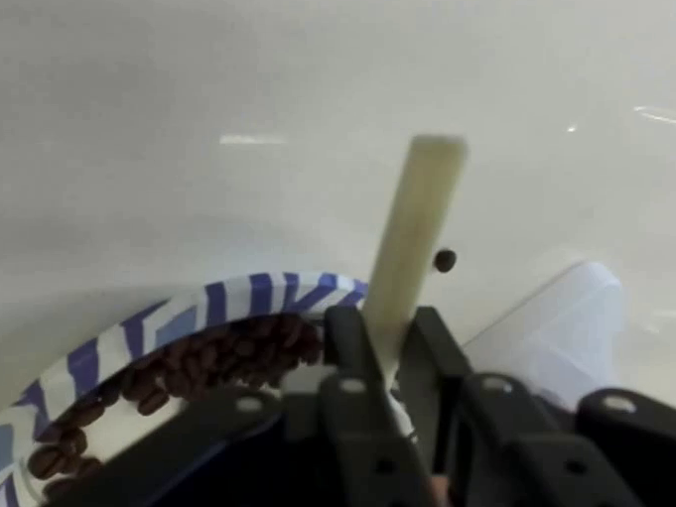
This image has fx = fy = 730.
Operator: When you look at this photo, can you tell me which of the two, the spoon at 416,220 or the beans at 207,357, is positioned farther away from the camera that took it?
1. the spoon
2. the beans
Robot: 2.
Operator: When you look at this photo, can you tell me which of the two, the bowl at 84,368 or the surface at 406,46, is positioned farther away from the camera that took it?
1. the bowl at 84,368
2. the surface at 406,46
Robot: 2.
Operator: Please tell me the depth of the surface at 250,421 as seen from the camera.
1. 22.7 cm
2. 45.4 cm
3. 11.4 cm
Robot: 3.
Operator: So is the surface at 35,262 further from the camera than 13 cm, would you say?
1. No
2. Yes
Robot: 2.
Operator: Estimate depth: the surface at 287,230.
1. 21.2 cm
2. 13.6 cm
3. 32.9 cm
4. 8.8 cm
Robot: 1.
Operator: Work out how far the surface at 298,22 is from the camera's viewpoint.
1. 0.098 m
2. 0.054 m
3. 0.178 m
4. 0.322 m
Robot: 3.
